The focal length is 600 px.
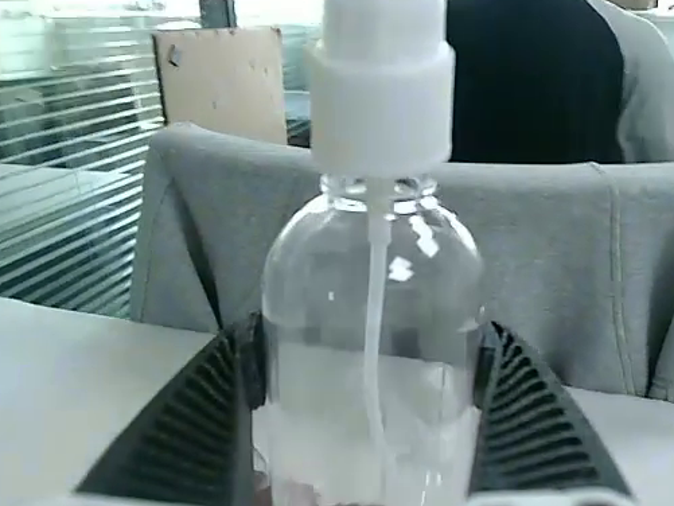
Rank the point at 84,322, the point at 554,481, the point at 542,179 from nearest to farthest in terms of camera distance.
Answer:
1. the point at 554,481
2. the point at 542,179
3. the point at 84,322

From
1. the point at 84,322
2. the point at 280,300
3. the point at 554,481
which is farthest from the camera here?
the point at 84,322

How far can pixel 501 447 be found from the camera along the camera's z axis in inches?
3.72

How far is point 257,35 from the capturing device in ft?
3.862

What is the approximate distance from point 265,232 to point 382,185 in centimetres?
45.1

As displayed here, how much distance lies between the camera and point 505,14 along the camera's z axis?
0.725 m

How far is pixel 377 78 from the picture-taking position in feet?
0.308

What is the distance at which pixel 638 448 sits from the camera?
1.462ft

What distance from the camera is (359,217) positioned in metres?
0.111

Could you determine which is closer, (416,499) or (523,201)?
(416,499)

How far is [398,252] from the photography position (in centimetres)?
11.0

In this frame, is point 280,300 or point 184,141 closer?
point 280,300

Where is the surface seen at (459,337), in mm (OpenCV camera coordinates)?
(24, 16, 116)

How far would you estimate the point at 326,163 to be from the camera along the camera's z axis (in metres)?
0.104

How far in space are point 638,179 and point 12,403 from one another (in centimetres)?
53.0

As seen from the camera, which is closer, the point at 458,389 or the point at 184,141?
the point at 458,389

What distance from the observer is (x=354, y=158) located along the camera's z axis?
0.100 metres

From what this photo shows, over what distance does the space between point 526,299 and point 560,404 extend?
41.6 centimetres

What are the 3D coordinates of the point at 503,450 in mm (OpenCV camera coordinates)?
(26, 31, 94)

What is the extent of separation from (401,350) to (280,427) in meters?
0.035

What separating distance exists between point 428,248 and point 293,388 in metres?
0.039

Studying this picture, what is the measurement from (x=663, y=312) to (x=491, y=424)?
442 mm

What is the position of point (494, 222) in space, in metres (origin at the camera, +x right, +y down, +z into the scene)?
(0.125, -0.024, 0.475)
